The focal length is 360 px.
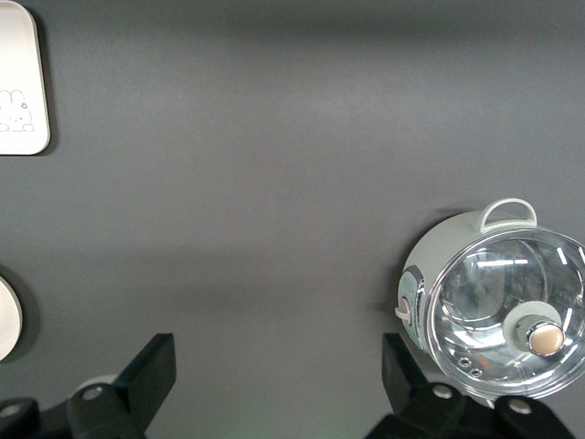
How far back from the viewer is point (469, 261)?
21.38 inches

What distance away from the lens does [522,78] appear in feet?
1.728

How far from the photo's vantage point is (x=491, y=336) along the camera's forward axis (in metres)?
0.509

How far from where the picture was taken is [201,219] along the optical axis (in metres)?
0.577

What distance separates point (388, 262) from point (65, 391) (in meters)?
0.627

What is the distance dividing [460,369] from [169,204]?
489mm

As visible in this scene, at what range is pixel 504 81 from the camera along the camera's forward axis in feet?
1.732

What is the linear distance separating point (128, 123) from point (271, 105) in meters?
0.226

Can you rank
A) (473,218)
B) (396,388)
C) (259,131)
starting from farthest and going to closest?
(259,131), (473,218), (396,388)

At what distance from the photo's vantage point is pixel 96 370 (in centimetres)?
63.2

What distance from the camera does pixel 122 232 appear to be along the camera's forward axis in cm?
58.4

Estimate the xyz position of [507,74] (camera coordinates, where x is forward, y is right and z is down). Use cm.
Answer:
(52.6, 32.0, -22.0)

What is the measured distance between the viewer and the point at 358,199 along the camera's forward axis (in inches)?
22.28

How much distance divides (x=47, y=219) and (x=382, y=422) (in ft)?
2.169

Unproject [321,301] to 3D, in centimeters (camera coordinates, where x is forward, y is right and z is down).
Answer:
(59.9, 4.5, 13.6)

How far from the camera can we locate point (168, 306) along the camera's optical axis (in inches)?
23.89

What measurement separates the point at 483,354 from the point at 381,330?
17.3 cm

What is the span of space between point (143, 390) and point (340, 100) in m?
0.496

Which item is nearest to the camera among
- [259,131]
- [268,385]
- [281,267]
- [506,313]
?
[506,313]

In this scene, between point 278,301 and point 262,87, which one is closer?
point 262,87

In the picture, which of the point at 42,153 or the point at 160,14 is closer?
the point at 160,14

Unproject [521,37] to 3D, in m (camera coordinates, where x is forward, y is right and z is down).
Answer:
(0.517, 0.334, -0.271)

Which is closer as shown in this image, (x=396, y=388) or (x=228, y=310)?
(x=396, y=388)
